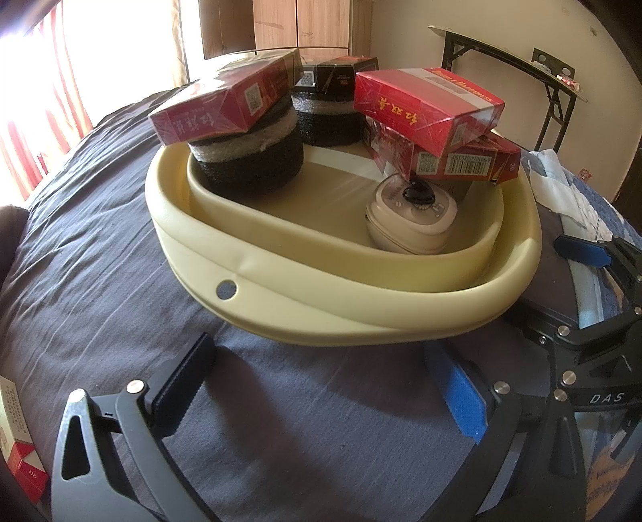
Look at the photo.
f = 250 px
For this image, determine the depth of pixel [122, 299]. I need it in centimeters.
About 12.3 cm from the camera.

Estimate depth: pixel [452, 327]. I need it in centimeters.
It's 6.3 cm away.

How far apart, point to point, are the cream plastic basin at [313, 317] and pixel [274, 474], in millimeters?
I'd say 74 mm.

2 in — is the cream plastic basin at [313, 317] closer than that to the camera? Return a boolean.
False

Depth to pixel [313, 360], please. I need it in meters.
It's 0.106 m away.

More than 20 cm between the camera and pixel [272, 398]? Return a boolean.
False

